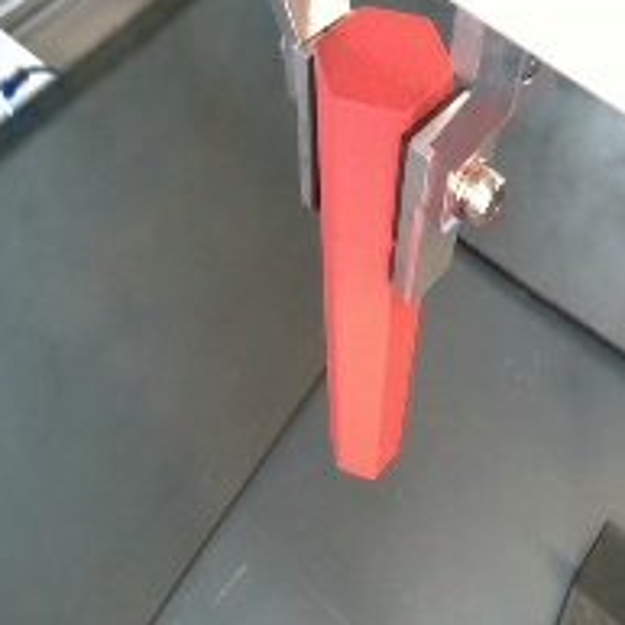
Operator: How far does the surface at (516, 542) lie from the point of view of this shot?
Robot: Depth: 13.1 inches.
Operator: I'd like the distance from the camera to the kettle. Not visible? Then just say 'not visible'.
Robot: not visible
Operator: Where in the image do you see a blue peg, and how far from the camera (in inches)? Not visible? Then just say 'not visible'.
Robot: not visible
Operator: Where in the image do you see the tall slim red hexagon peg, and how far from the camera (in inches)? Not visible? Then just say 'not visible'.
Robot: (367, 234), 5.8 inches
